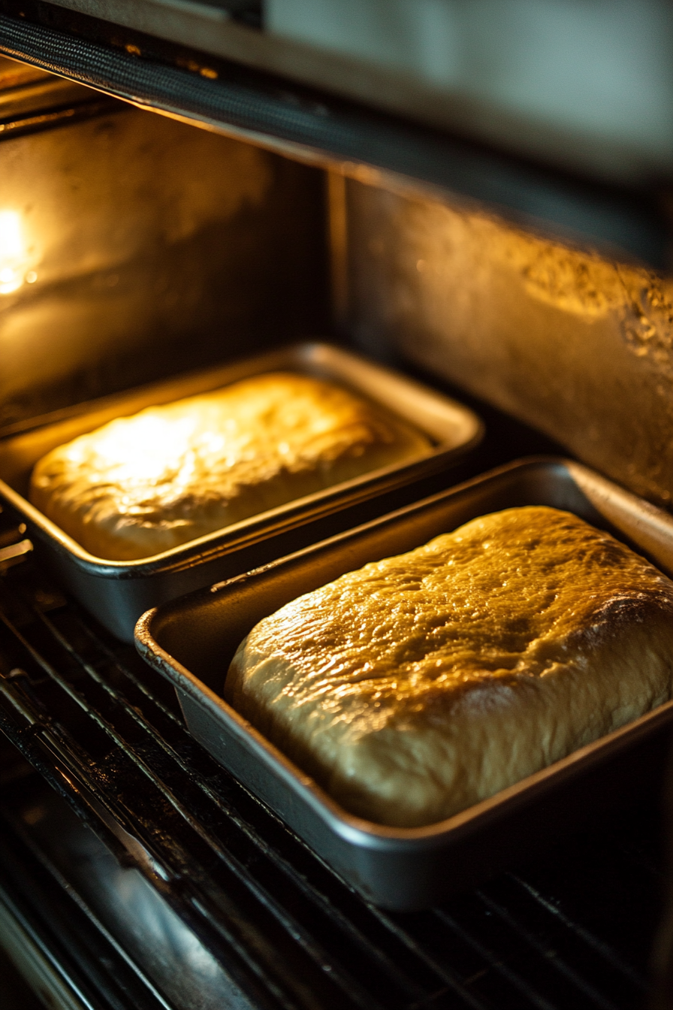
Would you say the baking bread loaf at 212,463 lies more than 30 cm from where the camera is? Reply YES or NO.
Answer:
YES.
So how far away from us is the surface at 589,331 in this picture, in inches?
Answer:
Approximately 27.7 in.
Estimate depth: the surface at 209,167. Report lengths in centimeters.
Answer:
Approximately 80.7 cm.
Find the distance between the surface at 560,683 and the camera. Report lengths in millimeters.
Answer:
Approximately 583 mm.
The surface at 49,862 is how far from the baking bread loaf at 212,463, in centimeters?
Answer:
Approximately 20.9 cm.
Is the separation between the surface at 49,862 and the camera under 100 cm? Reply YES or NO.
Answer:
YES.
